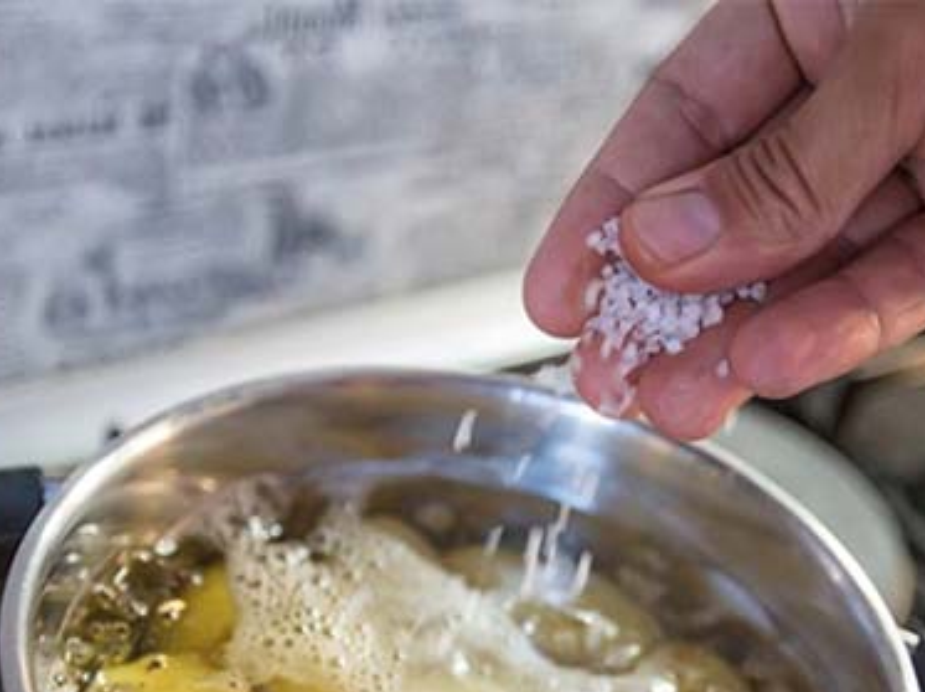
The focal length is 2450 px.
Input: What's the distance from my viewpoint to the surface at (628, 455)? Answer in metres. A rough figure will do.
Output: 0.62 metres.
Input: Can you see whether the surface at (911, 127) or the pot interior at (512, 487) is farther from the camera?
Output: The pot interior at (512, 487).
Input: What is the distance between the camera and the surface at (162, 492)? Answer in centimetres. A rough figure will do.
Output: 59 centimetres.
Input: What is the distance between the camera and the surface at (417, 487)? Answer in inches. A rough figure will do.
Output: 25 inches.
